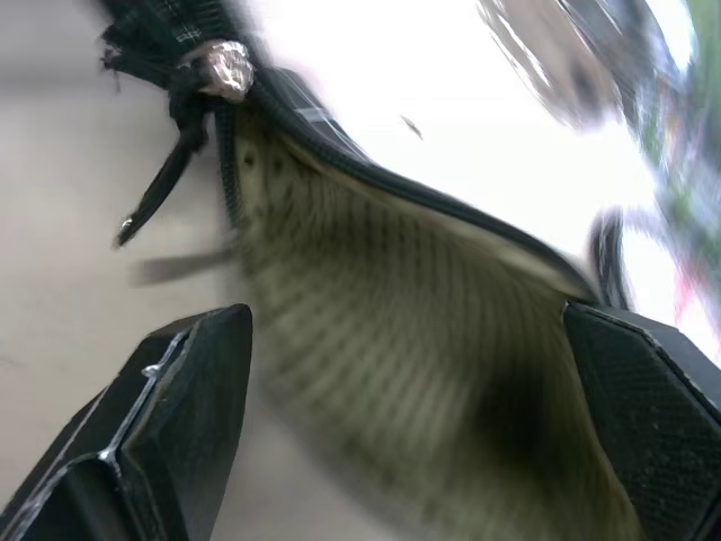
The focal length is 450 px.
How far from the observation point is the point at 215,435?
0.08 metres

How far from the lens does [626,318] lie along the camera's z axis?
3.04 inches

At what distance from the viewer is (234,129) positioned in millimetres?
110

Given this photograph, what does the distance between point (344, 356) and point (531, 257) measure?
0.196ft

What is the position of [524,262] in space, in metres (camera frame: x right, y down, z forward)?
(0.037, -0.002, 0.096)

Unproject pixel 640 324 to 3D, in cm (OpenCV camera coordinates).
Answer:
(4.8, 0.9, 7.4)

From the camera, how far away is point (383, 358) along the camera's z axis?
130 millimetres

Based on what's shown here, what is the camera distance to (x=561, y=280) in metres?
0.10

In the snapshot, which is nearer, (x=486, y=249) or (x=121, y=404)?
(x=121, y=404)

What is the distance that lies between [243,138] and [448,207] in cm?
5.5

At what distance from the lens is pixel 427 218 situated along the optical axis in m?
0.10

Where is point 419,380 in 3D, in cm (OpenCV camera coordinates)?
(1.8, 3.1, 12.6)

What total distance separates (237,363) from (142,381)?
0.03 metres

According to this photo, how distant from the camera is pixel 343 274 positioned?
0.13 m

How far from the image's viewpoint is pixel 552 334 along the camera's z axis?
9.8cm

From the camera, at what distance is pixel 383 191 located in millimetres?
99

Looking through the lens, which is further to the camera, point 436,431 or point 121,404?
point 436,431

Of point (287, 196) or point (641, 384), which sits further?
point (287, 196)

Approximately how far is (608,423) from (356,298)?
0.07 m
